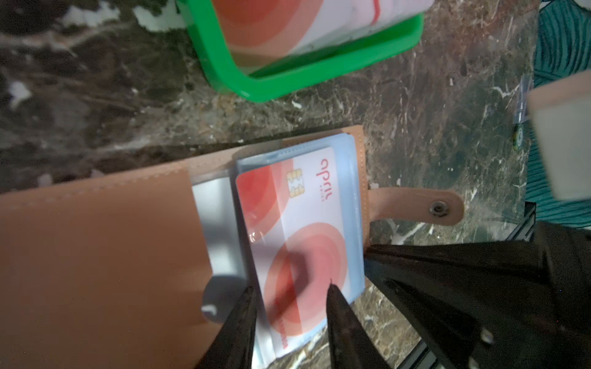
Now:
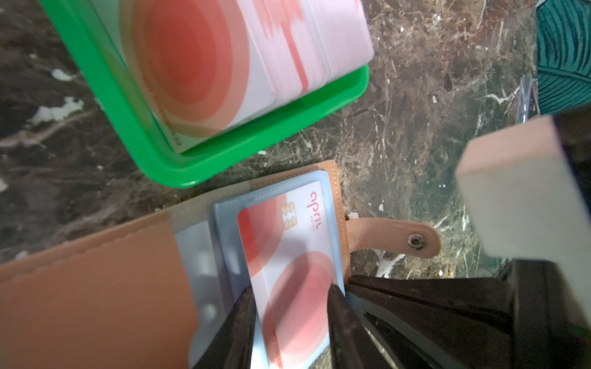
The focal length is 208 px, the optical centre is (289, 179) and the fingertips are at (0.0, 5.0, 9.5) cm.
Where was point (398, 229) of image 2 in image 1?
[420, 198]
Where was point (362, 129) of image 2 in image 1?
[388, 100]
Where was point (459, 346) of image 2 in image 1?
[497, 298]
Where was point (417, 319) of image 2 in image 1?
[447, 279]
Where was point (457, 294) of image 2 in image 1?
[488, 255]
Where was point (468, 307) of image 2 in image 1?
[501, 265]
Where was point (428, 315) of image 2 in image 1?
[461, 273]
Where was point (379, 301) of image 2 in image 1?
[404, 265]
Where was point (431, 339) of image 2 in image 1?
[464, 295]
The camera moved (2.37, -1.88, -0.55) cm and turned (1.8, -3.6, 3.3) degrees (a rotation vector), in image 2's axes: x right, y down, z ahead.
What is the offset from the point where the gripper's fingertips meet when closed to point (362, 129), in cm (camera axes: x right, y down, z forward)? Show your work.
In image 1: (388, 100)
Lens distortion: small
Without the rotation = (388, 100) rotated by (-1.8, 3.6, -3.3) degrees = (399, 99)
Shift in x = 399 - 362 = 37 px
Pixels from centre = 399 - 289 = 110 px
Depth = (focal length * move right - pixels from centre * move ahead) / shift = (208 * 2.37 - 110 * (-0.55)) / 37 = (492.96 - (-60.5)) / 37 = 553.46 / 37 = 15.0 cm
Right of the camera: about 5.3 cm
Down from the camera: about -3.4 cm
Offset = (right, down, depth) - fingertips = (5.3, -3.4, 15.0) - (0.0, 5.0, 9.5) = (5.3, -8.4, 5.5) cm
If I closed now, would that point be between the fingertips? no
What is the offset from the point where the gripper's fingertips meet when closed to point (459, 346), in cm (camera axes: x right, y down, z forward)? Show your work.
In image 1: (497, 298)
Lens distortion: small
Without the rotation = (497, 298) rotated by (-1.8, 3.6, -3.3) degrees = (537, 302)
Shift in x = 537 - 459 = 78 px
Pixels from centre = 537 - 289 = 248 px
Depth = (focal length * move right - pixels from centre * move ahead) / shift = (208 * 2.37 - 248 * (-0.55)) / 78 = (492.96 - (-136.4)) / 78 = 629.36 / 78 = 8.1 cm
Right of the camera: about 6.6 cm
Down from the camera: about 6.1 cm
Offset = (right, down, depth) - fingertips = (6.6, 6.1, 8.1) - (0.0, 5.0, 9.5) = (6.6, 1.1, -1.4) cm
If I closed now, would that point be between the fingertips? no
